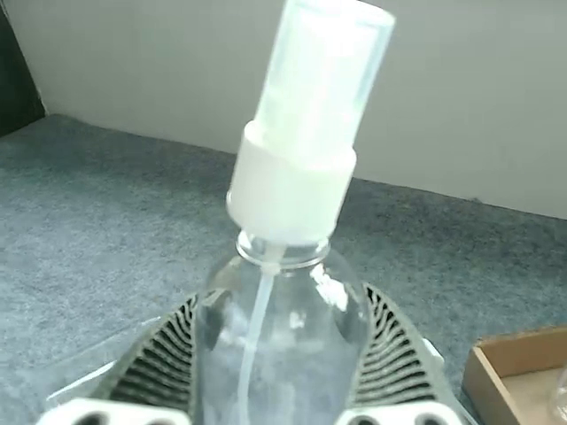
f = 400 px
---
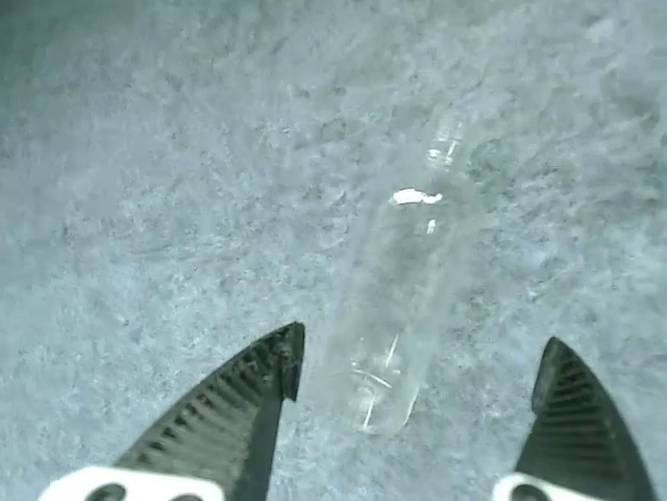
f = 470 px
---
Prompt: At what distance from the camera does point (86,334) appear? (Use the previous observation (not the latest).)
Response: Roughly 32.7 centimetres from the viewpoint.

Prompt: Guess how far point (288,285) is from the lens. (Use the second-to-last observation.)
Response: It's 8.7 centimetres away.

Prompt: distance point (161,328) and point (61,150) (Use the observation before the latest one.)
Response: The distance is about 61.3 centimetres.

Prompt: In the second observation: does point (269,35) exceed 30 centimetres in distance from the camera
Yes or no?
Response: no

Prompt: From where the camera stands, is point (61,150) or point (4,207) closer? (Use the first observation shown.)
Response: It looks like point (4,207) is nearer.

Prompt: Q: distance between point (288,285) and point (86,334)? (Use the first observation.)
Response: approx 30.5 centimetres

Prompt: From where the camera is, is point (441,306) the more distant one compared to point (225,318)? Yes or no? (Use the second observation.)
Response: no

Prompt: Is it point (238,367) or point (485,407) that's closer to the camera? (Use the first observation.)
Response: Point (238,367), it seems.

